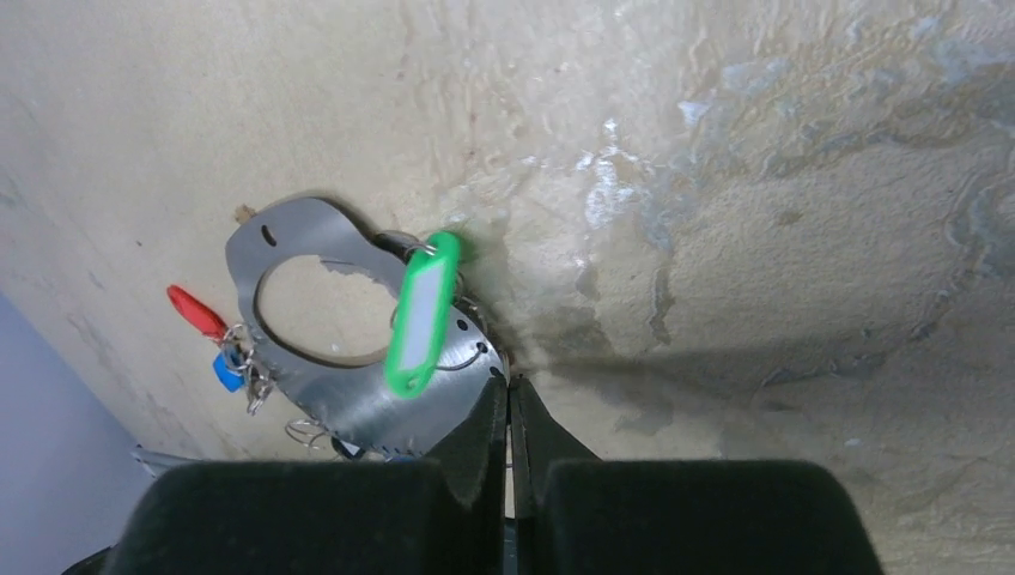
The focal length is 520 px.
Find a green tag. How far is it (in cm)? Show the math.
Location: (431, 272)
Opposite edges: (398, 309), (448, 319)
Size in the image = √((448 - 398)² + (319 - 309)²) = 51 px
Real size ≈ 1.5 cm
Distance = focal length × real size / size in the image = 520 × 1.5 / 51 = 15.3 cm
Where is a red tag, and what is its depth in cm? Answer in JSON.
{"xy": [202, 318], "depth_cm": 27.6}
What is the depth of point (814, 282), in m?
0.10
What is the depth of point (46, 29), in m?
0.21
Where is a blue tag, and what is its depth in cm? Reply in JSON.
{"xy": [230, 377], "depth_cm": 29.0}
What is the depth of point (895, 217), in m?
0.09
